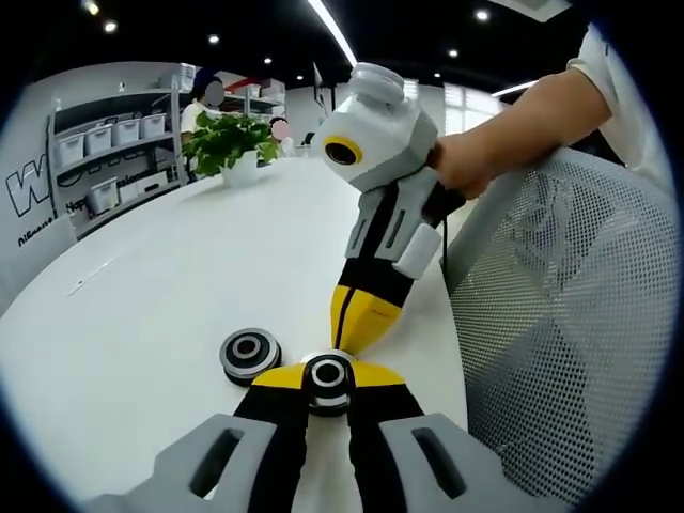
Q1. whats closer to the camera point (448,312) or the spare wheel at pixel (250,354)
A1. the spare wheel at pixel (250,354)

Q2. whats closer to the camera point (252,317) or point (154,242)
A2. point (252,317)

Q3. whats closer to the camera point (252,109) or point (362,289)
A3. point (362,289)

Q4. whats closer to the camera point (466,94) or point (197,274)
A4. point (197,274)

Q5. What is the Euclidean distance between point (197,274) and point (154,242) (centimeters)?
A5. about 22.7 centimeters

